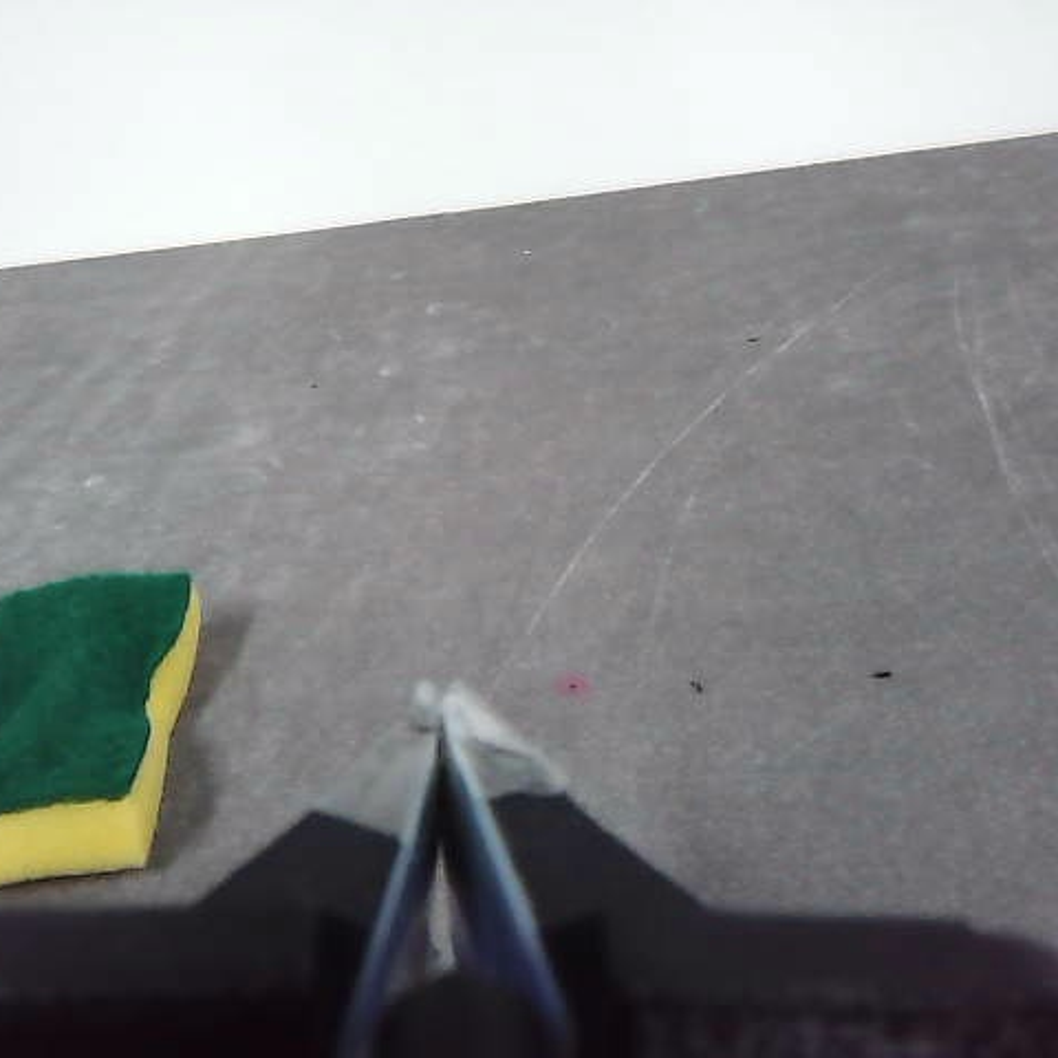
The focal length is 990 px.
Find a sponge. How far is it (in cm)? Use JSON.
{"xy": [51, 792], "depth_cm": 26.2}
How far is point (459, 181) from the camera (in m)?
0.76
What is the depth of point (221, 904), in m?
0.08
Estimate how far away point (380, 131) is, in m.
0.74
